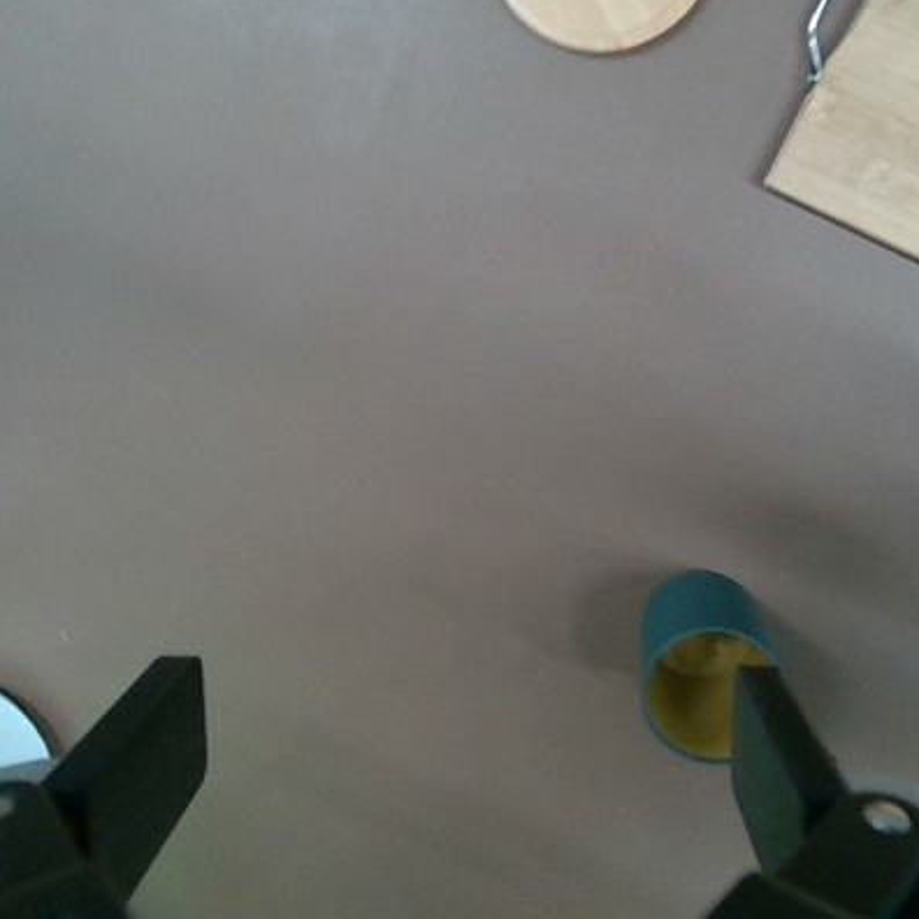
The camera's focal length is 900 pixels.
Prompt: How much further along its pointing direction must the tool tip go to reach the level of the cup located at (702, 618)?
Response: 14.0 inches

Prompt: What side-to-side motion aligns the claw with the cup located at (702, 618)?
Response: 4.4 inches to the right

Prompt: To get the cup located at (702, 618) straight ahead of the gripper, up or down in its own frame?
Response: down

